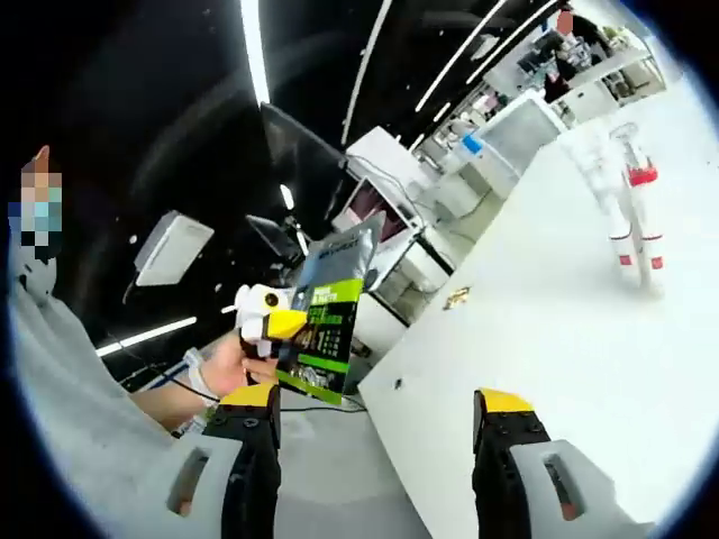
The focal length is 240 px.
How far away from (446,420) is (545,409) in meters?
0.14

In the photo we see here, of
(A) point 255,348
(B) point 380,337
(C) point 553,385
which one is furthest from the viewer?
(B) point 380,337

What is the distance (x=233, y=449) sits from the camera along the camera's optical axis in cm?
5.3

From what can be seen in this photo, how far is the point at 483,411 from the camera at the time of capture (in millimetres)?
81

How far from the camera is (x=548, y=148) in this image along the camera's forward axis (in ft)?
2.10

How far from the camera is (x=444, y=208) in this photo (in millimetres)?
3776

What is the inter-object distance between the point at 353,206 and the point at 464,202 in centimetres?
294.6

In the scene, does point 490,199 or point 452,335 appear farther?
point 490,199

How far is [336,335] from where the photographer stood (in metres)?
0.17

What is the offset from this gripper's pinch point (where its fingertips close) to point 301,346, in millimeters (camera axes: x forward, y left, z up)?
(67, 75, -1)

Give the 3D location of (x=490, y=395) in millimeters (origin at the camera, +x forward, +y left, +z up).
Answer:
(90, -53, -52)

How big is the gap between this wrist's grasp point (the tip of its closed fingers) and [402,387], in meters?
0.32

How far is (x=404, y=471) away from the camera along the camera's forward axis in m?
0.24

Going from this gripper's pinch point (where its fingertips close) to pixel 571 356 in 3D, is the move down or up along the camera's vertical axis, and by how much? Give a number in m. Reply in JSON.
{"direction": "down", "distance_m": 0.027}

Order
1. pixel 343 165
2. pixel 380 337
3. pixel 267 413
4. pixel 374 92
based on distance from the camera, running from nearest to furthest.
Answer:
1. pixel 267 413
2. pixel 343 165
3. pixel 380 337
4. pixel 374 92

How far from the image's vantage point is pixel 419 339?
19.84 inches

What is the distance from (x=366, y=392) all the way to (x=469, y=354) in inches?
10.50

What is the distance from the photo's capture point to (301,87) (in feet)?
6.42

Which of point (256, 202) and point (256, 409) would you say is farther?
point (256, 202)

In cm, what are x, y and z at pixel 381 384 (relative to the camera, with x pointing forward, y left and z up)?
(47.5, -1.4, -22.1)

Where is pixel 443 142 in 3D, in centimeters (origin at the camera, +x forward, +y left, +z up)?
(478.3, -162.6, 331.2)

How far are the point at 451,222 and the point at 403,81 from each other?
2826mm

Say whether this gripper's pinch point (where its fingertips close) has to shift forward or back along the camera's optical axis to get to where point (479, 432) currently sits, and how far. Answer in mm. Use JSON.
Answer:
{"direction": "back", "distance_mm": 53}

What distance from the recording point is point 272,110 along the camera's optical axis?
1.649 feet

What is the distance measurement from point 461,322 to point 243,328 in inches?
14.36

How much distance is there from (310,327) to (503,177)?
2960mm

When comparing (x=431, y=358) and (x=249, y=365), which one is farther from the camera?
(x=431, y=358)
